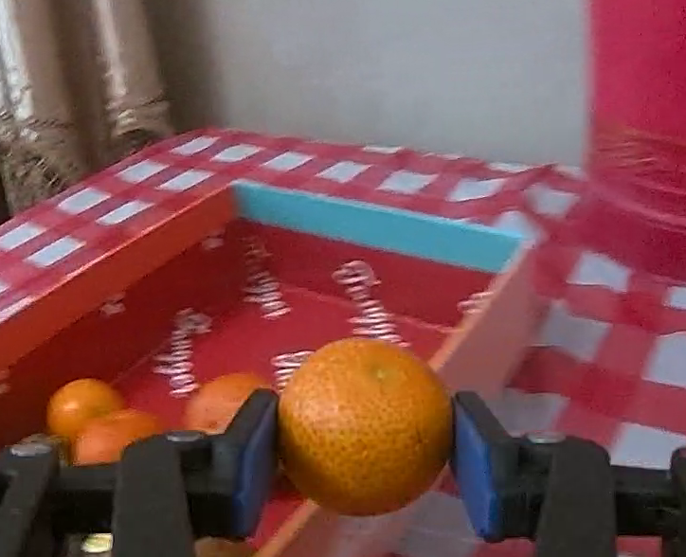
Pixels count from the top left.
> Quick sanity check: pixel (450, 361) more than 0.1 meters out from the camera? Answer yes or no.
yes
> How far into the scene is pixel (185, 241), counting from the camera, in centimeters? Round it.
35 centimeters
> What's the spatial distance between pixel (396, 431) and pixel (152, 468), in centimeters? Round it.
5 centimeters
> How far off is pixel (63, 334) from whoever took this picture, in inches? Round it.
12 inches
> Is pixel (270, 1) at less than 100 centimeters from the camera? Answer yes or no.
yes
